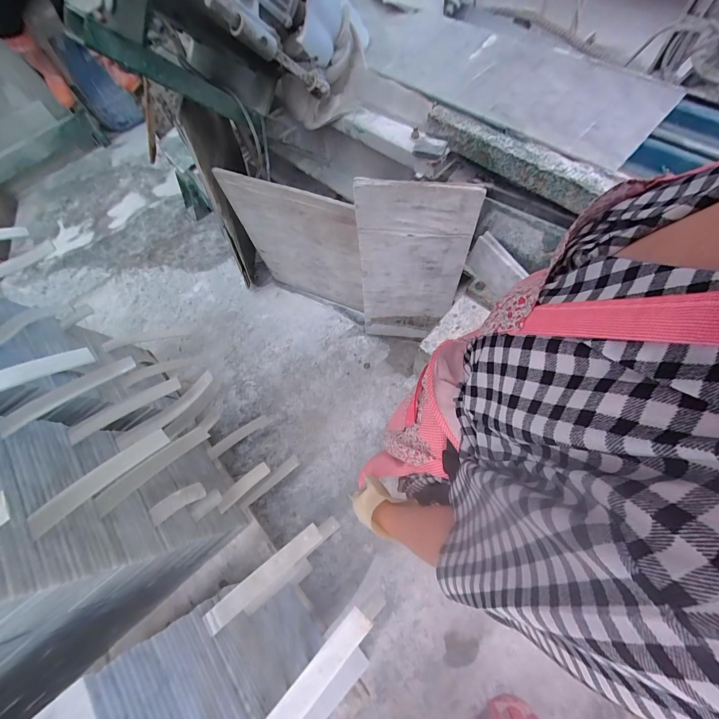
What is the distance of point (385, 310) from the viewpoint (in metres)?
1.22

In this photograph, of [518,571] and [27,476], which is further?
[27,476]

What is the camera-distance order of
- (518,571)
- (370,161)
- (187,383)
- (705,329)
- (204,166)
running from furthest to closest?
(187,383), (370,161), (204,166), (518,571), (705,329)

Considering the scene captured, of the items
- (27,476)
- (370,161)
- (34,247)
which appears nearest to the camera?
(27,476)

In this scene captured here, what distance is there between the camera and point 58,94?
1636 mm

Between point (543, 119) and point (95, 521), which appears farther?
point (543, 119)

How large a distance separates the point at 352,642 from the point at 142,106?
1900 mm

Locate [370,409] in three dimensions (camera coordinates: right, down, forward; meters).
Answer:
(0.044, 0.193, 1.248)

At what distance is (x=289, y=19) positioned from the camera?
2.392 feet

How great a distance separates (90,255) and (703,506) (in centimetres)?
223.7

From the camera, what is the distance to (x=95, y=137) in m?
1.84

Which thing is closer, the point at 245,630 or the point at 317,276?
the point at 245,630

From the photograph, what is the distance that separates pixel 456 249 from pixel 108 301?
63.67 inches

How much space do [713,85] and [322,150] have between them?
1.64m

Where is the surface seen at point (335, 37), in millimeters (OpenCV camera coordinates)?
(-58, -791, 792)

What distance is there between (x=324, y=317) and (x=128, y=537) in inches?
40.74

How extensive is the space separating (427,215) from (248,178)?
0.55 meters

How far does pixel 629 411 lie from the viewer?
0.446 feet

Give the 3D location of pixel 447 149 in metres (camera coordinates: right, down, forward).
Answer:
(0.217, -0.520, 0.798)

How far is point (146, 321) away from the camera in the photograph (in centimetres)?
150.3

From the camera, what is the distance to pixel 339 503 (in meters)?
1.15

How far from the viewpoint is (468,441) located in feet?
1.04

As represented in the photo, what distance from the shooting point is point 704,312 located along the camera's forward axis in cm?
12.7
